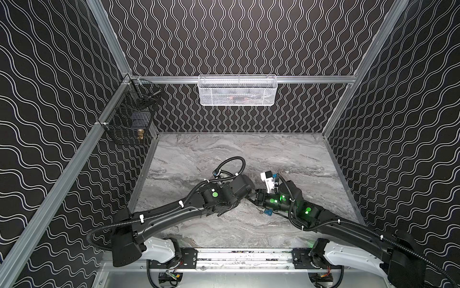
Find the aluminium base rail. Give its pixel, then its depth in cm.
(208, 259), 76.8 cm
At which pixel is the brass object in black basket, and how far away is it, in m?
(140, 131), 0.828 m
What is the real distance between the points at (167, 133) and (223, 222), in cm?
73.2
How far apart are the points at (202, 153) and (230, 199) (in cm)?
62.1
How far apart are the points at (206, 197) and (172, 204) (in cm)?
8.8
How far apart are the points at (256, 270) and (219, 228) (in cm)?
23.1
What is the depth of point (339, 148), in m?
1.116
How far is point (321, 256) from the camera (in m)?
0.643
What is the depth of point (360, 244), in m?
0.478
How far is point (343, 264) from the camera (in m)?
0.596
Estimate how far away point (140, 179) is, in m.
1.060
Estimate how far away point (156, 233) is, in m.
0.442
